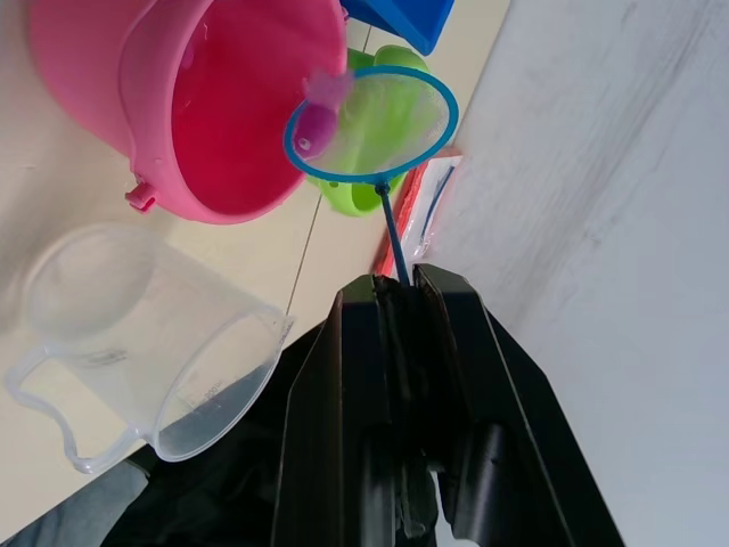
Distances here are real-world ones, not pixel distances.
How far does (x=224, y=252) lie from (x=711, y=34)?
0.69m

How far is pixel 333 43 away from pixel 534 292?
0.73 m

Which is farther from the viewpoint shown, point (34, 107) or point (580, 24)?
point (580, 24)

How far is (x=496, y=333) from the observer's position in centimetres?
6.8

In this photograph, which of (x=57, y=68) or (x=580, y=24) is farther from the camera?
(x=580, y=24)

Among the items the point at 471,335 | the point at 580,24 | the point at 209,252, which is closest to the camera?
the point at 471,335

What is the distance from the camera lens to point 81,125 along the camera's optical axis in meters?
0.19

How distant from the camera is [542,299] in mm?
822

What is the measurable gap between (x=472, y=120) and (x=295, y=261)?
18.57 inches

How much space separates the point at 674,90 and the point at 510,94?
0.23 meters

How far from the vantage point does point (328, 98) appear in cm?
18.9

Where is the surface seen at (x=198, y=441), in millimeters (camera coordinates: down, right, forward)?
(90, -87, 232)

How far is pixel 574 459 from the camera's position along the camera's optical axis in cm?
5.9

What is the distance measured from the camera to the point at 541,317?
2.728 feet

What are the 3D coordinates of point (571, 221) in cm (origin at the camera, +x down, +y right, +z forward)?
(-8.2, 35.4, 76.0)

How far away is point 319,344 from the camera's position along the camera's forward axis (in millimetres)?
69

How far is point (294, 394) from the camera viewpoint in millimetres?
66

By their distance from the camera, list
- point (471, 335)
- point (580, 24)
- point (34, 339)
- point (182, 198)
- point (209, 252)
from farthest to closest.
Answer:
1. point (580, 24)
2. point (209, 252)
3. point (34, 339)
4. point (182, 198)
5. point (471, 335)

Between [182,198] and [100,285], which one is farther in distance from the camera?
[100,285]

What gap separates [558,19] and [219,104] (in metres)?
0.63

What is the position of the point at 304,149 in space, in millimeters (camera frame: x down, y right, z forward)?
(-49, -25, 183)

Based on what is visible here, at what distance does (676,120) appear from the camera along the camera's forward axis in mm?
638

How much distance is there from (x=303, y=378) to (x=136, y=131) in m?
0.12
